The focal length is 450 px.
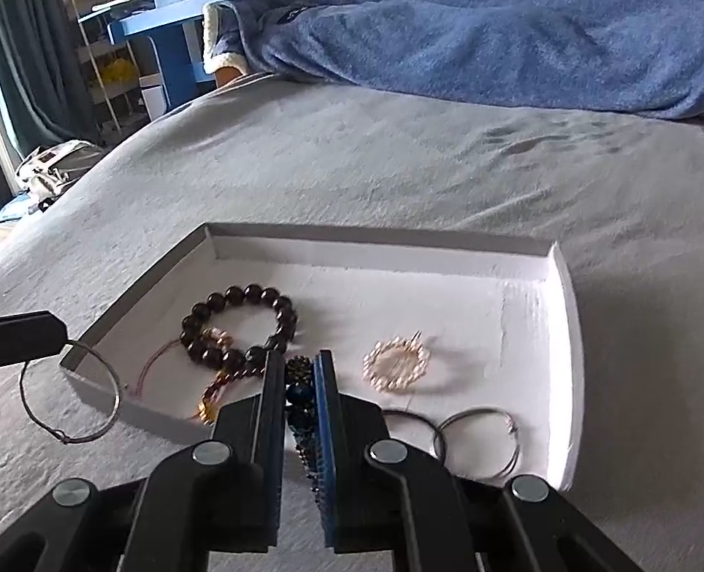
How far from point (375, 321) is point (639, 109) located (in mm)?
707

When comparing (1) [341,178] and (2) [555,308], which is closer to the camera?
(2) [555,308]

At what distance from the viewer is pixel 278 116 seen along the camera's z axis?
0.758 m

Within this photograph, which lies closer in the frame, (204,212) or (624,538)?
(624,538)

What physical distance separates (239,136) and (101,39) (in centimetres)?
168.9

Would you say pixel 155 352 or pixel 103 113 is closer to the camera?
pixel 155 352

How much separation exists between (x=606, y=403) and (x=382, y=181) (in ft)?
1.113

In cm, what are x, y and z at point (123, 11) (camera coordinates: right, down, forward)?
(-84.1, -104.6, 131.0)

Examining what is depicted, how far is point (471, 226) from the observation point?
400 mm

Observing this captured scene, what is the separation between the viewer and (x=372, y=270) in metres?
0.349

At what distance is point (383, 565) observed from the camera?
0.567 feet

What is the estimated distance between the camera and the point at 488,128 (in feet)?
1.980

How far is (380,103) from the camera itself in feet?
2.580

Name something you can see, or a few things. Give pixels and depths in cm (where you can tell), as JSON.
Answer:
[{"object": "tray", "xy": [567, 349], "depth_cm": 22.8}, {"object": "grey bedspread", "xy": [701, 363]}, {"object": "blue beaded bracelet", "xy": [300, 414]}, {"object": "wire hoop", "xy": [480, 440]}, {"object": "thin metal ring", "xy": [80, 392]}]

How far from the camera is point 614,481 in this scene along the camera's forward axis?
0.186 metres

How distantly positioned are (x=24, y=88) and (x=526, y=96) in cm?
187.0

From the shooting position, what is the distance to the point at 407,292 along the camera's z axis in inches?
12.74

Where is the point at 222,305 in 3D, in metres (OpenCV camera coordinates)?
(-0.097, 0.015, 0.328)
